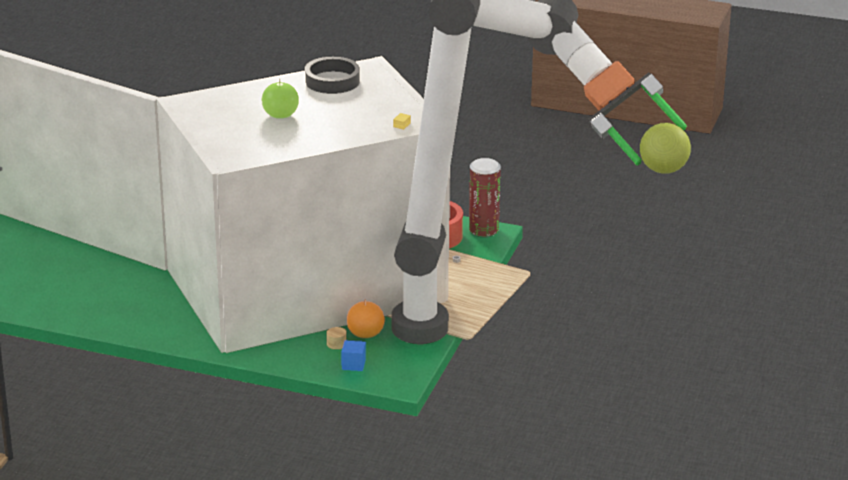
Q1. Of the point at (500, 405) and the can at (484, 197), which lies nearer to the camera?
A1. the can at (484, 197)

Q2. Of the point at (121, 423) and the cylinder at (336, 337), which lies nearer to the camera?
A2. the cylinder at (336, 337)

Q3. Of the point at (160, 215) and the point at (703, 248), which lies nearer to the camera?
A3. the point at (160, 215)

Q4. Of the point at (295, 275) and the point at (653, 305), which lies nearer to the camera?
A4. the point at (295, 275)

